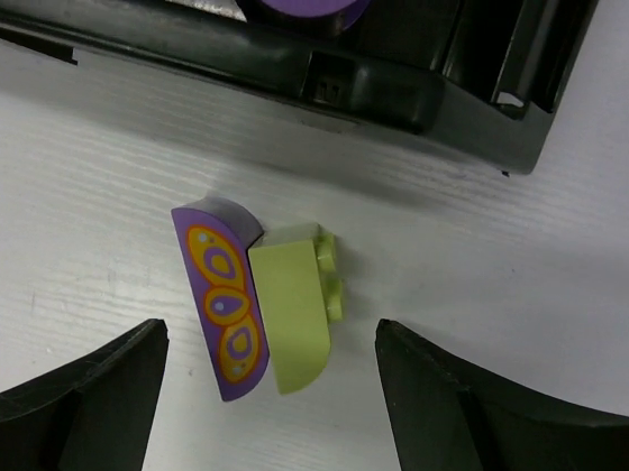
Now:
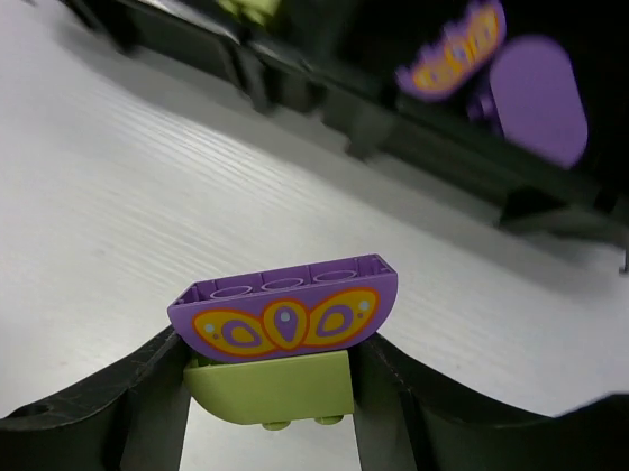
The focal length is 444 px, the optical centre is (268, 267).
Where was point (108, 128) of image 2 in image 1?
out of view
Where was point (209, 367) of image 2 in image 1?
moved
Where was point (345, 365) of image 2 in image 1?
moved
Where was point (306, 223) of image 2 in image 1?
[59, 190]
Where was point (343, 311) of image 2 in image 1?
moved
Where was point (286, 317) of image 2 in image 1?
moved
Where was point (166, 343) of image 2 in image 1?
on the gripper
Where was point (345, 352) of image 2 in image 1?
moved
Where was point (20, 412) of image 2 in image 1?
on the gripper
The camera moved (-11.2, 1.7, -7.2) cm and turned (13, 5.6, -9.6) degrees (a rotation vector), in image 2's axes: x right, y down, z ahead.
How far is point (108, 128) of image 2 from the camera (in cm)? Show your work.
Same point in image 1: out of view, so can't triangulate
Depth by eye ~ 24.4 cm
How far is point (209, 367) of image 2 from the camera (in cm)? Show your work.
Same point in image 1: it moved, so can't triangulate
Depth by eye ~ 12.2 cm
